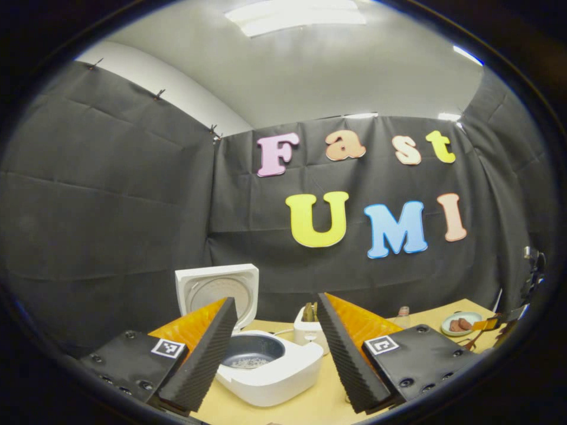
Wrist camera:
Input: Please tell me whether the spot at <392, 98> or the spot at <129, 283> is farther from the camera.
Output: The spot at <392, 98>
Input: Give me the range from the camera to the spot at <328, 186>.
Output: 3.3 ft
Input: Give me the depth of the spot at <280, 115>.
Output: 9.3 ft
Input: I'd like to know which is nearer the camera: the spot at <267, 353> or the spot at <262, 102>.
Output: The spot at <267, 353>
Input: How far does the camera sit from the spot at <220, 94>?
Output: 7.2 ft
